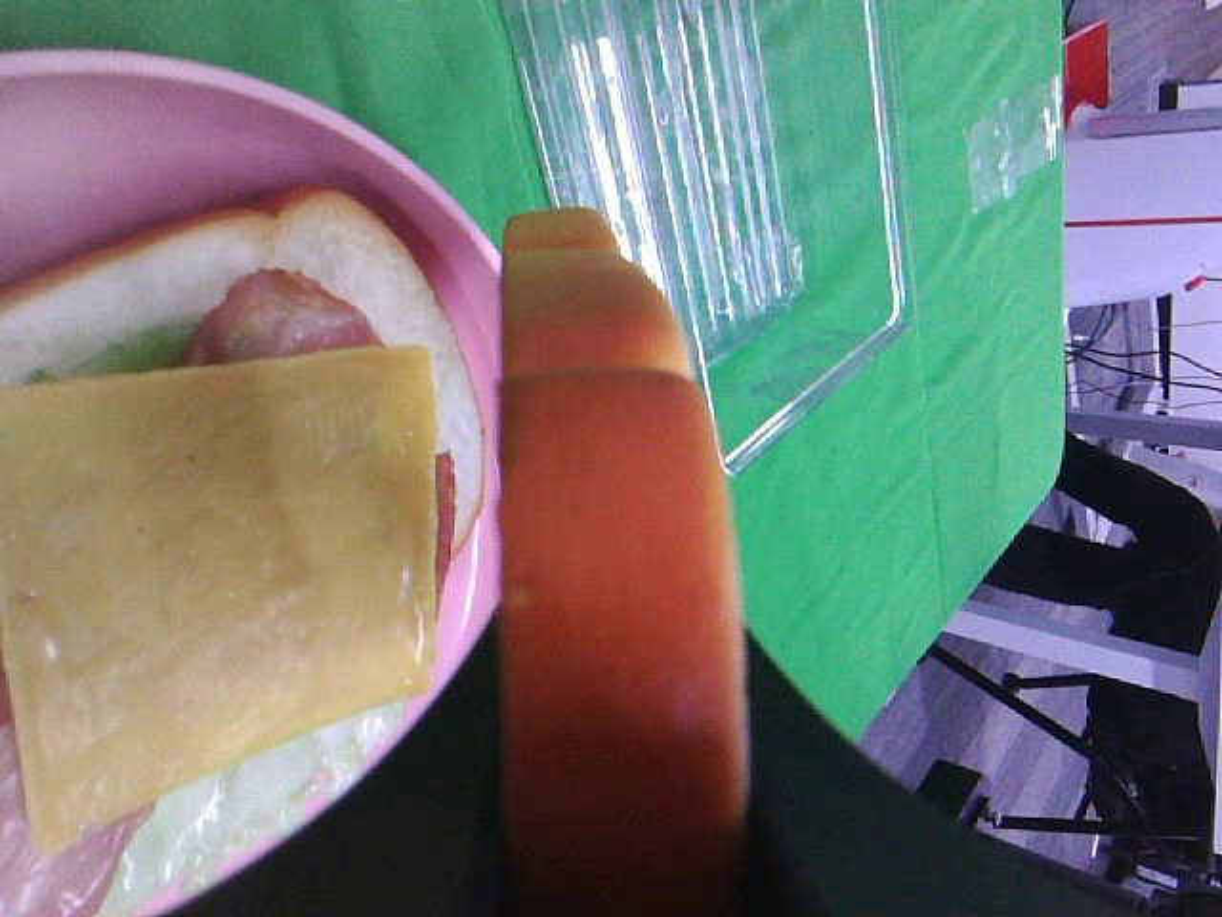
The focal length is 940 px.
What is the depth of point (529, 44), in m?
0.270
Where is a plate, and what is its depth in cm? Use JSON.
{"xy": [121, 142], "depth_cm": 17.9}
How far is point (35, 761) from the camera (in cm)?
16.6
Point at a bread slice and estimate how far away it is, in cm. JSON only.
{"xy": [142, 285], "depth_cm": 17.9}
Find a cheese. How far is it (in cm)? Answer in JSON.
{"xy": [218, 530], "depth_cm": 18.6}
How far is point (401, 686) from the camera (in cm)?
21.9
